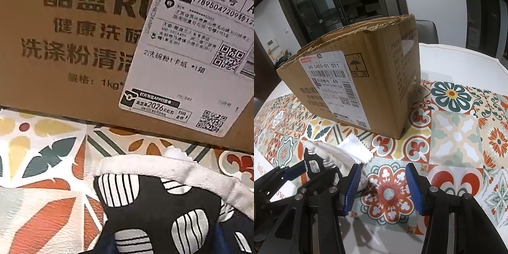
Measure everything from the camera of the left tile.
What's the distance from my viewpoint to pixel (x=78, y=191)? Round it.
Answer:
roughly 16 cm
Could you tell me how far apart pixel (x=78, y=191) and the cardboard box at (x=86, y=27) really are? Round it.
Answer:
roughly 9 cm
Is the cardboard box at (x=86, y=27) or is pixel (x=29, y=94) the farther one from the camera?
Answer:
pixel (x=29, y=94)
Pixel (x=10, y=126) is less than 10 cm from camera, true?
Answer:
no
